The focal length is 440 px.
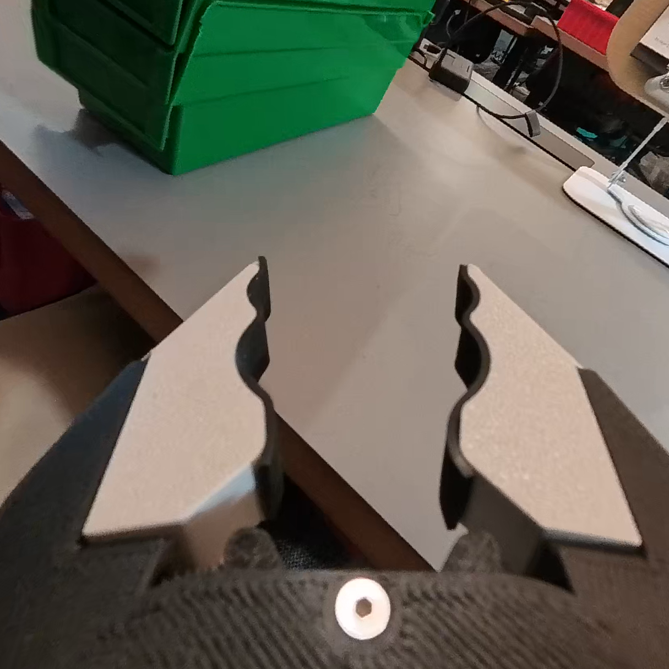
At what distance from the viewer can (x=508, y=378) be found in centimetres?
8.5

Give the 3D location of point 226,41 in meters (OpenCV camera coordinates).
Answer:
(-0.053, -0.147, 0.215)

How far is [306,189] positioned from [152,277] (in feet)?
0.46

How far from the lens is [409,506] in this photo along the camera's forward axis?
18.7 centimetres

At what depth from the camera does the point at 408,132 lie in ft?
1.46

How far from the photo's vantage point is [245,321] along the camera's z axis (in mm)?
104

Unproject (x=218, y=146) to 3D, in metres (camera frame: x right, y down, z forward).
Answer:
(-0.071, -0.120, 0.277)

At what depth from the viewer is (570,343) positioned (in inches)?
11.92

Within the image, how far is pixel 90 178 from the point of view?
0.799ft

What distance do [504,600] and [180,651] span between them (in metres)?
0.04

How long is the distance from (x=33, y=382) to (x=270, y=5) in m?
0.25

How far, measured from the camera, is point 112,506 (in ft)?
0.23

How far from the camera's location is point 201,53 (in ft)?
0.68

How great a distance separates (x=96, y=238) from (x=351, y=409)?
0.15 m

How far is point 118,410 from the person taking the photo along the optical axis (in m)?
0.08

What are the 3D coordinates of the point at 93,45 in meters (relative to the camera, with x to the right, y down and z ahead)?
(-0.120, -0.147, 0.222)
